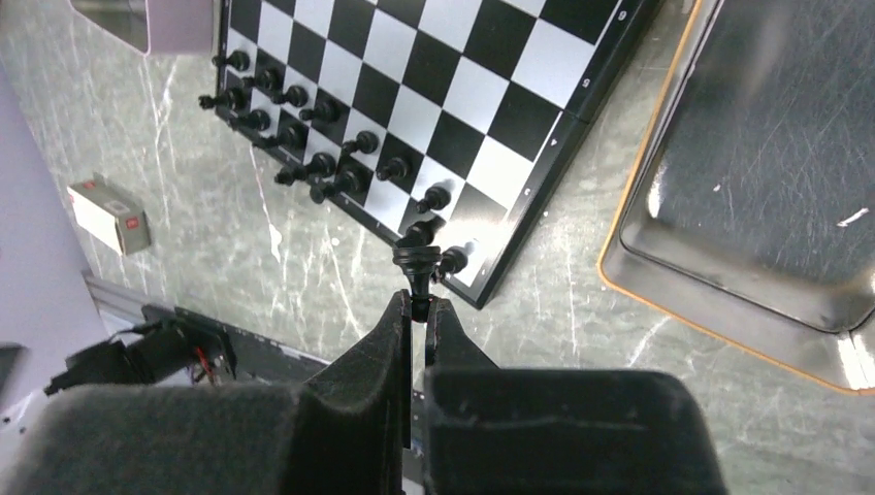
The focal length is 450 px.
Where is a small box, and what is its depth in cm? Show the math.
Pixel: (110, 217)
Edge pixels: (70, 186), (149, 244)
Apparent span = √((149 − 70)² + (244 − 186)²) = 98 px
Real span ≈ 12.1 cm
Distance = focal length × real span ÷ apparent span = 450 × 12.1 ÷ 98 = 55.6 cm
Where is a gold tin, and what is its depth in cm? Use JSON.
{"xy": [744, 175], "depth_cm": 20.8}
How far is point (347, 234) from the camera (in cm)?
37.0
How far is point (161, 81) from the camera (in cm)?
42.9
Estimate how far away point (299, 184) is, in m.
0.38
